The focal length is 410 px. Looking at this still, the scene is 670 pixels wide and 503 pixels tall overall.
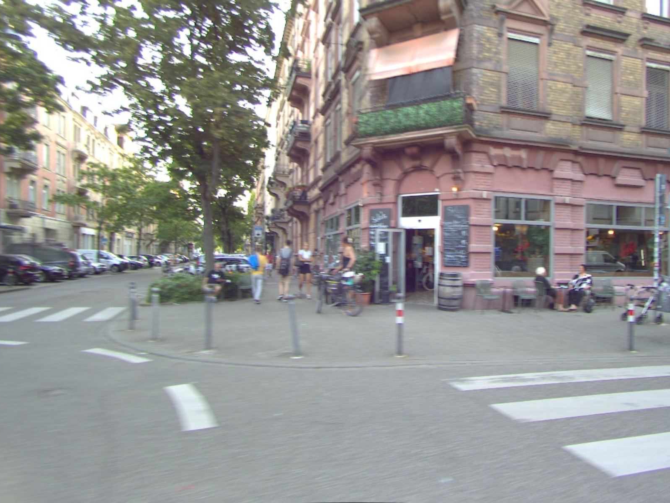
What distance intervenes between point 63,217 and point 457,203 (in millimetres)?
42354

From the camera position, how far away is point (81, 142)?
4412 cm

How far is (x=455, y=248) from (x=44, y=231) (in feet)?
124

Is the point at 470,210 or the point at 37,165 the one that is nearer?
the point at 470,210

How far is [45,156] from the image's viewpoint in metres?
38.2

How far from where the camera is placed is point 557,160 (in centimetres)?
1163

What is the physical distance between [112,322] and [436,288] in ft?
25.6

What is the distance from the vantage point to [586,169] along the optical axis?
476 inches

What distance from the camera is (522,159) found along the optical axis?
1120cm

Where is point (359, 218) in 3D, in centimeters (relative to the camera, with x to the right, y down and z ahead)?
(80, -101, 1323)

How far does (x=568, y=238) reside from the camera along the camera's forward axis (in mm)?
11846

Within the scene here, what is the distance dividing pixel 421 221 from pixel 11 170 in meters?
33.6

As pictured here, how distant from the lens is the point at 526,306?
426 inches

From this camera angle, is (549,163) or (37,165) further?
(37,165)

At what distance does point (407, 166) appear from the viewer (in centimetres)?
1195

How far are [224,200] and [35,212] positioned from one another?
49.9ft

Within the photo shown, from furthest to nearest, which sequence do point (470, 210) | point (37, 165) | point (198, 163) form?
1. point (37, 165)
2. point (198, 163)
3. point (470, 210)

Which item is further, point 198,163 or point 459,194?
point 198,163

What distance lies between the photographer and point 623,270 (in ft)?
41.0

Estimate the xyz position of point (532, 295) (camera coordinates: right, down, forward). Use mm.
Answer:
(5437, 1152, 10990)

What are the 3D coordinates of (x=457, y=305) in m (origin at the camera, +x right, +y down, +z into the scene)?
(3.19, 1.36, 10.56)

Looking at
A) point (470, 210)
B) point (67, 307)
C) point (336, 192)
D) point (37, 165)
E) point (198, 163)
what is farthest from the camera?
point (37, 165)

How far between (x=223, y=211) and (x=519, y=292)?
36385 mm
